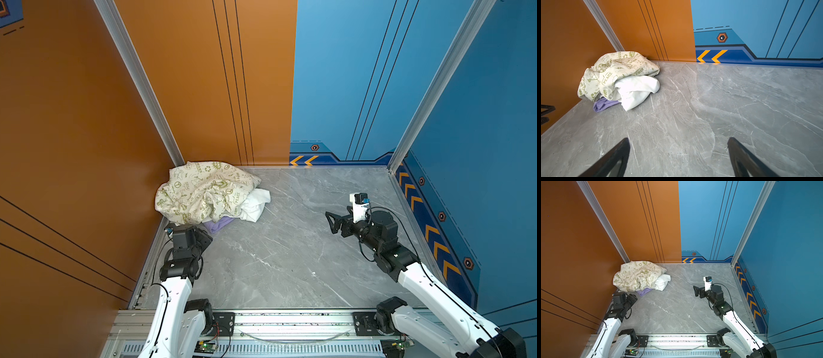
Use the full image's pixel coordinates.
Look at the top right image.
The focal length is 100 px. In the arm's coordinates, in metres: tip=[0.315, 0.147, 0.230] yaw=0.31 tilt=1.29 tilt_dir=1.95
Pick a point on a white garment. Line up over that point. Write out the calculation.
White garment: at (635, 90)
Where the gripper would land: (697, 176)
Gap right in the picture ≈ -0.214 m
Gap up in the picture ≈ 0.256 m
Picture right, in the arm's axes = (cos(yaw), sin(yaw)) = (cos(0.31), sin(0.31)) = (0.952, 0.305)
Picture up, in the arm's axes = (-sin(yaw), cos(yaw)) = (-0.305, 0.952)
Move = gap right · picture right + gap up · picture up = -0.214 · (0.952, 0.305) + 0.256 · (-0.305, 0.952) = (-0.282, 0.178) m
New position = tip + move = (0.315, 0.147) + (-0.282, 0.178) = (0.033, 0.325) m
Distance to move = √((-0.282)² + 0.178²) = 0.333 m
Lined up before moving (within 0.02 m)? 0.333 ≥ 0.02, so no
